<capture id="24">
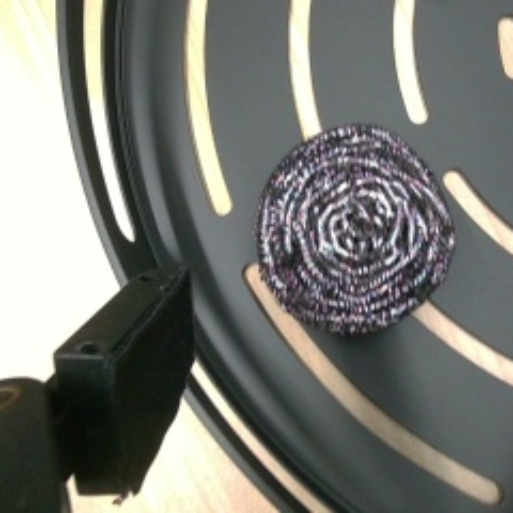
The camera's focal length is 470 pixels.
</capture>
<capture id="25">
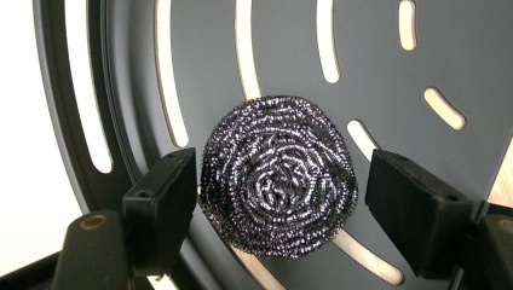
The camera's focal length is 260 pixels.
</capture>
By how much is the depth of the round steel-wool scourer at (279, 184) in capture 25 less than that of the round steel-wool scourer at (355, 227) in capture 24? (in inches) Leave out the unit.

1.5

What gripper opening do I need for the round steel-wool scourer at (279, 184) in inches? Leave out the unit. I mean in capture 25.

2.1

